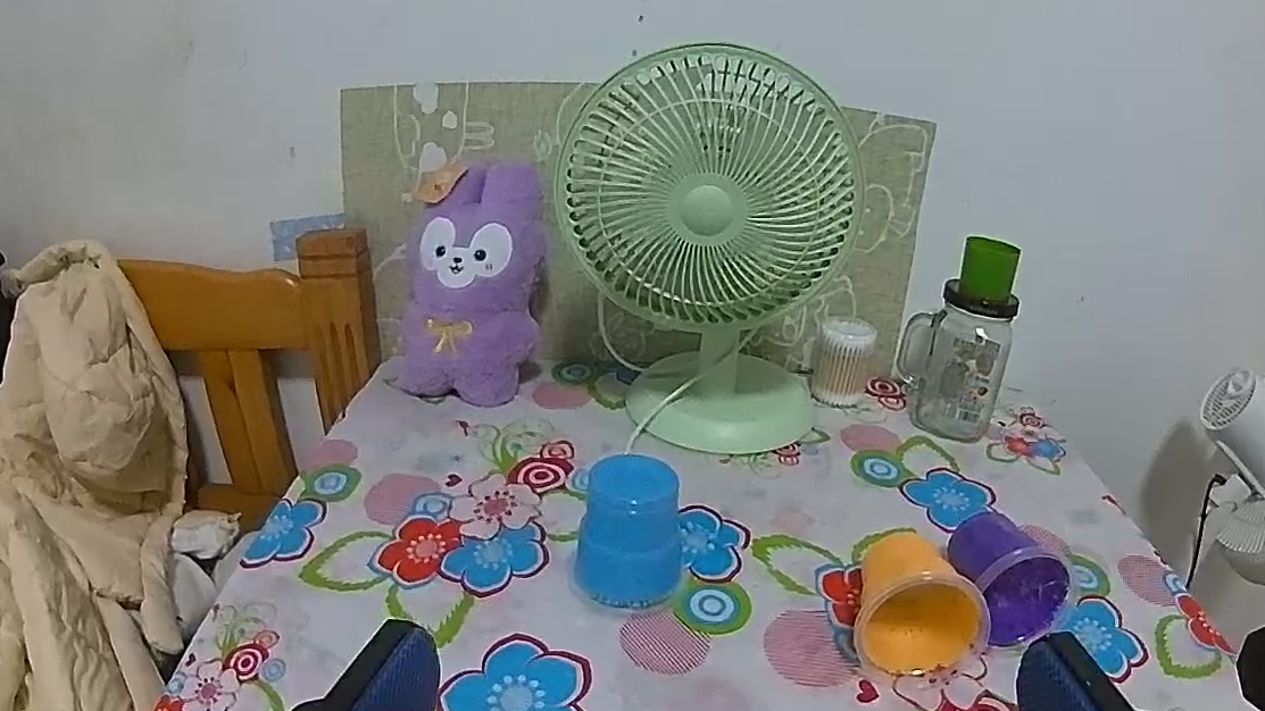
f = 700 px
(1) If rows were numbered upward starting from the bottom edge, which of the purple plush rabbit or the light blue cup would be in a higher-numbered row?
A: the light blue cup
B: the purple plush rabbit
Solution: B: the purple plush rabbit
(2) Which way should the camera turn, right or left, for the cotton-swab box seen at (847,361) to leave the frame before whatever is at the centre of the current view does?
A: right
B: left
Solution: B: left
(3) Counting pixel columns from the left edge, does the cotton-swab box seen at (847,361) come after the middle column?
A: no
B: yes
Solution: B: yes
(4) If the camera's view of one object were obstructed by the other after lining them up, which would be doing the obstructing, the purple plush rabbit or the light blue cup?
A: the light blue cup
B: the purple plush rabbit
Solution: A: the light blue cup
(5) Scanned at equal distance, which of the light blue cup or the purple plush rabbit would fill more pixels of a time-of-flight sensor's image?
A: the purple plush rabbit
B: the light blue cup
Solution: A: the purple plush rabbit
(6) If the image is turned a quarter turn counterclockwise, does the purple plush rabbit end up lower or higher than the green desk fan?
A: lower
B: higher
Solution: A: lower
